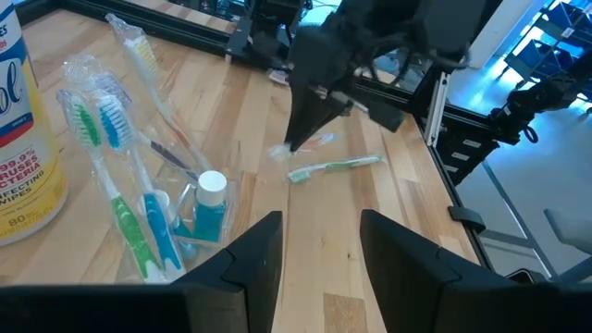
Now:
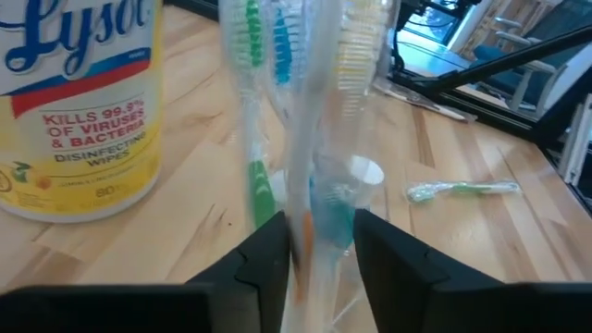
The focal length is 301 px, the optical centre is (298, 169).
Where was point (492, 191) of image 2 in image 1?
[361, 164]
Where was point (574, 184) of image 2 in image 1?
[434, 146]
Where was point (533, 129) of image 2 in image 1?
[408, 102]
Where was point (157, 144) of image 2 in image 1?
[58, 174]
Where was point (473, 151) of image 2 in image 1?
[354, 129]
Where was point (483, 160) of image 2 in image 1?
[361, 136]
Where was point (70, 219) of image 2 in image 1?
out of view
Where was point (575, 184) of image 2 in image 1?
[435, 146]
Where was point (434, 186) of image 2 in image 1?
[309, 168]
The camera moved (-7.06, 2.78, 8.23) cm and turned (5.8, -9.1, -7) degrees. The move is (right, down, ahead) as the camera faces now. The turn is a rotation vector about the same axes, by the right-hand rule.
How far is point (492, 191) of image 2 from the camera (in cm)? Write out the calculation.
Match in image 1: (361, 164)
Lens distortion: small
Without the rotation = (361, 164) rotated by (-5.8, 9.1, 7) degrees = (412, 206)
Parallax in x = 412 − 492 = -80 px
Pixels from centre = 412 − 298 = 114 px
Depth = (focal length × move right − pixels from centre × move ahead) / parallax = (301 × (-7.06) − 114 × 8.23) / (-80) = (-2125.06 − 938.22) / (-80) = -3063.28 / (-80) = 38.3 cm
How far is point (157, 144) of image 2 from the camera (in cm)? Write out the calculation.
Match in image 1: (58, 174)
Lens distortion: small
Without the rotation = (58, 174) rotated by (-5.8, 9.1, 7) degrees = (127, 179)
Parallax in y = 179 − 144 = 35 px
Pixels from centre = 179 − 169 = 10 px
Depth = (focal length × move down − pixels from centre × move ahead) / parallax = (301 × 2.78 − 10 × 8.23) / 35 = (836.78 − 82.3) / 35 = 754.48 / 35 = 21.6 cm
